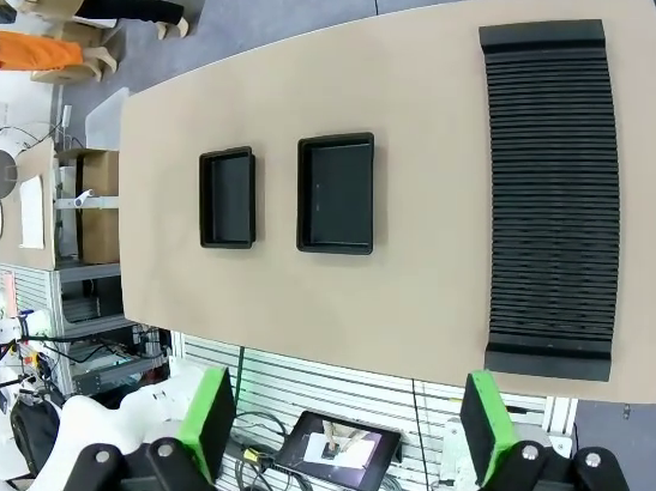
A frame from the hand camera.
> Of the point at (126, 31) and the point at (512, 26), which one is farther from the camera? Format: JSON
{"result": "point at (126, 31)"}
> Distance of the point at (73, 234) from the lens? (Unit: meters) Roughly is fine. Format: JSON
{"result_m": 2.2}
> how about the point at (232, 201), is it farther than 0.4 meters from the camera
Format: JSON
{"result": true}
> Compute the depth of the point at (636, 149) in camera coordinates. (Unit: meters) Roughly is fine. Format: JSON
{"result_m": 0.5}
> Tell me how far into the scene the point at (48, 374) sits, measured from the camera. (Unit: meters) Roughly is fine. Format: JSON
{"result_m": 1.7}
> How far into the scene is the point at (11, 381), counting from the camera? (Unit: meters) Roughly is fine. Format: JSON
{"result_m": 2.0}
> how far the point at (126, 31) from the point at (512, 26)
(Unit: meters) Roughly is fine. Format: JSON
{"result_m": 2.8}
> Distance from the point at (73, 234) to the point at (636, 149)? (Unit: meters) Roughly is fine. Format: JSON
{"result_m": 2.6}
